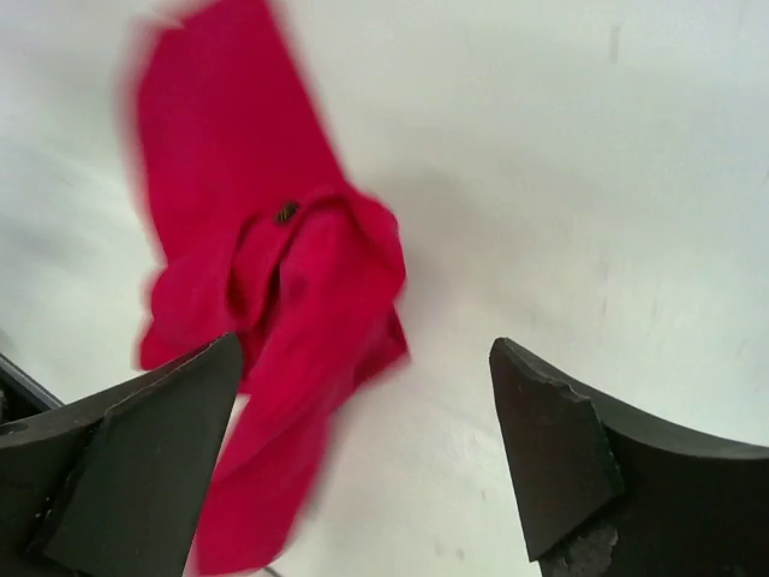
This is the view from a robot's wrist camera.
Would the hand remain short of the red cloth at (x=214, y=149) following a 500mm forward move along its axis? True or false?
false
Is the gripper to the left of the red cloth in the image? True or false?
false
